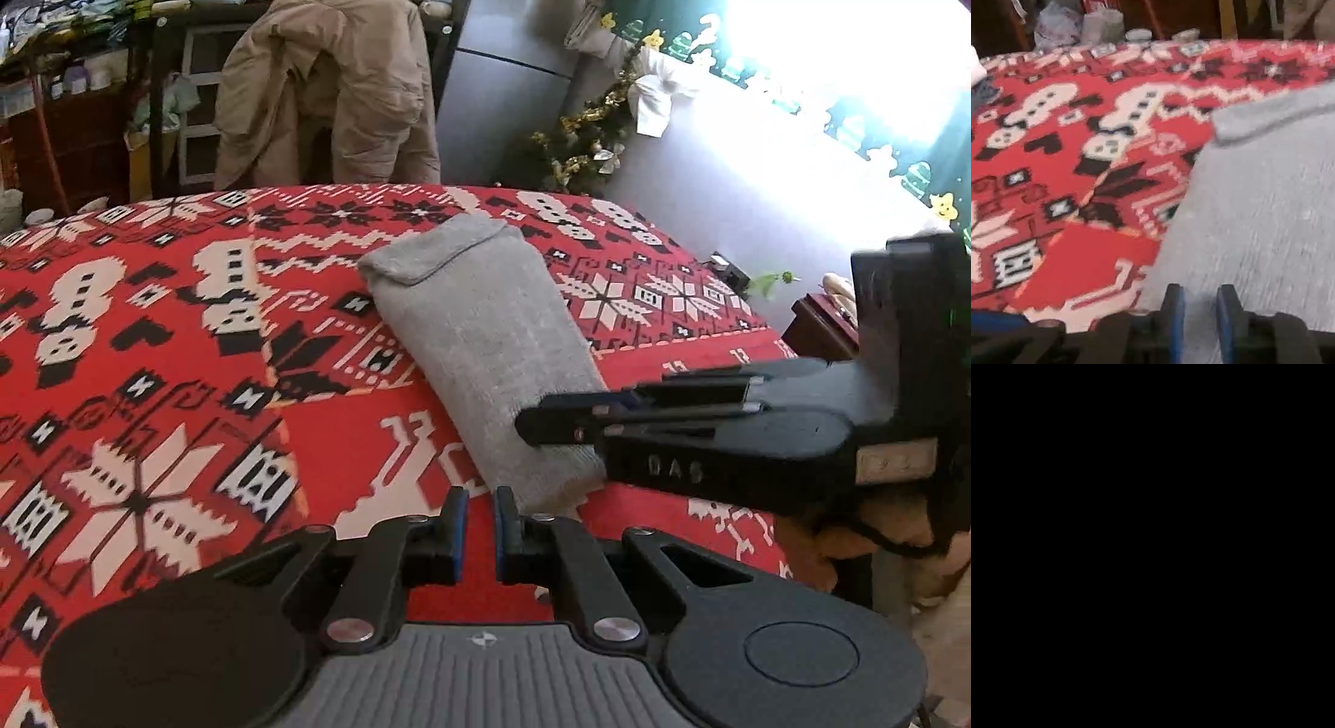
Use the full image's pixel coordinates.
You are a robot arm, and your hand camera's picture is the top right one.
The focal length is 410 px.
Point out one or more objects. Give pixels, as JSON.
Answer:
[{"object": "grey garment", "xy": [1286, 213]}]

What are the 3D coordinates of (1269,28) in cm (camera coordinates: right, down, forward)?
(52.3, -71.8, 176.3)

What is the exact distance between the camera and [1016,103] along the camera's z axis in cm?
46.5

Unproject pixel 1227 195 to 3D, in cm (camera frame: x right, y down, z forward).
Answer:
(4.1, 0.7, 22.5)

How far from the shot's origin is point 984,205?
319 mm

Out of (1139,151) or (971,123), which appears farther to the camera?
(971,123)

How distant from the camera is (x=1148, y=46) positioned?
506mm

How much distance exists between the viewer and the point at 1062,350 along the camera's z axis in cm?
8.4

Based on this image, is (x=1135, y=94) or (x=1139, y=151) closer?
(x=1139, y=151)

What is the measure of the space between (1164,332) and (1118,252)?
0.159 m

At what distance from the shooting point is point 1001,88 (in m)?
0.522

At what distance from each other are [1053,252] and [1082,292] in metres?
0.043

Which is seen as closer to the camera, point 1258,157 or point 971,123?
point 1258,157

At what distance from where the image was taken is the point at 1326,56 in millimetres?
391

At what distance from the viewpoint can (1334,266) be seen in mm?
172

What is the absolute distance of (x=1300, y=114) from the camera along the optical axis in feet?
0.843

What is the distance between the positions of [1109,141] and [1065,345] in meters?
0.275

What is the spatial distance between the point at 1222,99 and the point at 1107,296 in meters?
0.214
